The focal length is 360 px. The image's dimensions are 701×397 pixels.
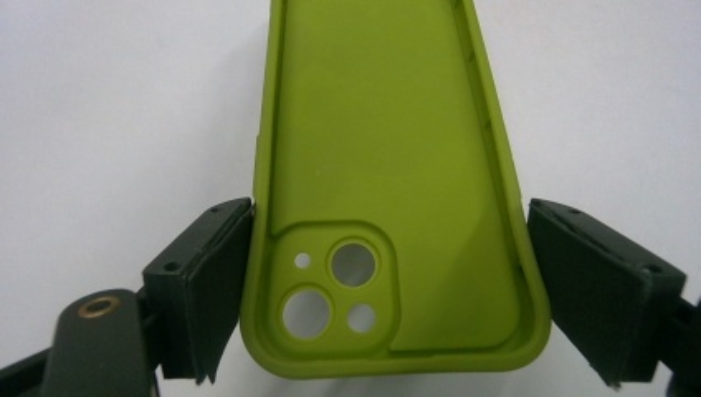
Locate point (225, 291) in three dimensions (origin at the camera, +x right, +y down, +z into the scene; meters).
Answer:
(-0.026, 0.020, 0.074)

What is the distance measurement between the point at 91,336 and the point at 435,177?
0.08 metres

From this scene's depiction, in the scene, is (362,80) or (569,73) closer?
(362,80)

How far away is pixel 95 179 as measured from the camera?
0.16m

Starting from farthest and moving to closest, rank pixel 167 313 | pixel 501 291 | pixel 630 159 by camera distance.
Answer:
pixel 630 159 > pixel 501 291 > pixel 167 313

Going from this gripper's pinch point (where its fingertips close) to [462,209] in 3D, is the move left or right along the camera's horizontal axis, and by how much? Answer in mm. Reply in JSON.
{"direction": "right", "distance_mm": 19}

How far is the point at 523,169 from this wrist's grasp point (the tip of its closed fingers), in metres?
0.08

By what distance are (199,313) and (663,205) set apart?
176 millimetres

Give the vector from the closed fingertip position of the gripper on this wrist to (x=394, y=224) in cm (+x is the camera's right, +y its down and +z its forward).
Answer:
(0.1, 0.0, -2.1)

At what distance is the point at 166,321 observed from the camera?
0.06 metres

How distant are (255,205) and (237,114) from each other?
3.63 inches

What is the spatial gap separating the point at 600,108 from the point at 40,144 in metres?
0.26

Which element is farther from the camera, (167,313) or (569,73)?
(569,73)

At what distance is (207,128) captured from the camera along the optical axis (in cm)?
16.6

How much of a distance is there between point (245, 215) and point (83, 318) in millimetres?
36

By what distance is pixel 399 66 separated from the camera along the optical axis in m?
0.12

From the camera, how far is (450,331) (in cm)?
8.1

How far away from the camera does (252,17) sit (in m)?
0.20

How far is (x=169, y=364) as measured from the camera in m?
0.06

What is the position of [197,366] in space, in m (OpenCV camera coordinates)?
(-0.027, 0.030, 0.063)

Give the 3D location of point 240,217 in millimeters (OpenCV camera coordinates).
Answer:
(-26, 5, 84)

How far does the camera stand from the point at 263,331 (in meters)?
0.08

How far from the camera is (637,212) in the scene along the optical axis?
0.14 meters

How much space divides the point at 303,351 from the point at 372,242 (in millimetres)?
30

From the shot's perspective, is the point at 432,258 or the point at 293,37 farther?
the point at 293,37

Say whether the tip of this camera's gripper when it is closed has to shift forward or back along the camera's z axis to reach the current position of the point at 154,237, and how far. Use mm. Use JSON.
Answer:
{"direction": "forward", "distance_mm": 32}

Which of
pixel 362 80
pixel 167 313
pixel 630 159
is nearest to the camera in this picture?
pixel 167 313
